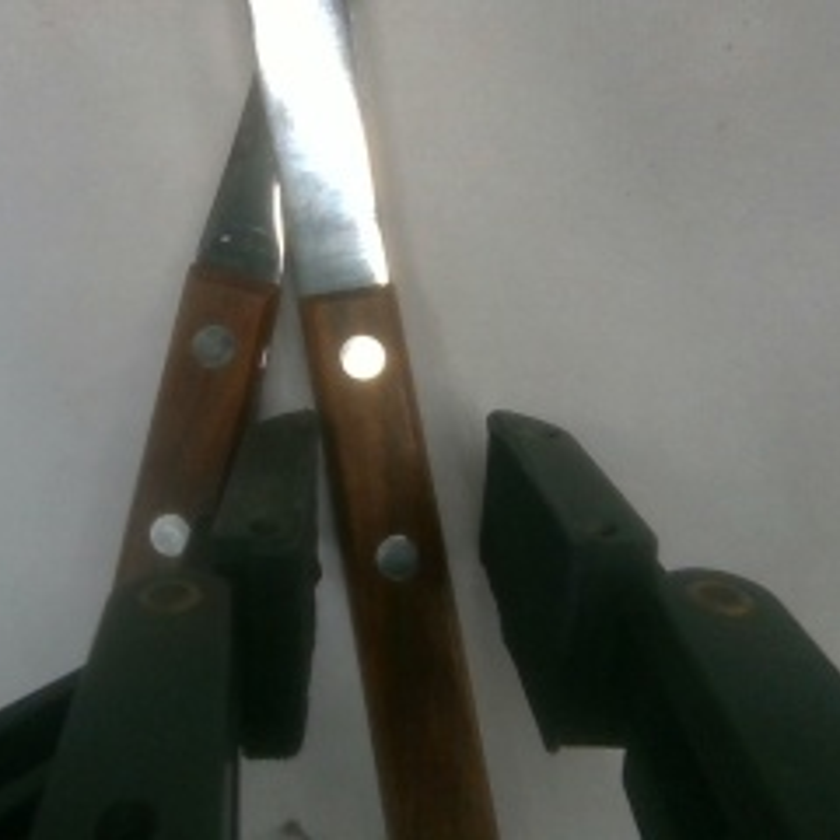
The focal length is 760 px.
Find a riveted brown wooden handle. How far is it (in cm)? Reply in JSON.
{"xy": [414, 680], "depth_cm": 10.4}
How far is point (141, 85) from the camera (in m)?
0.111
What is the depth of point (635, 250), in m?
0.111
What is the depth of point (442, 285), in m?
0.112
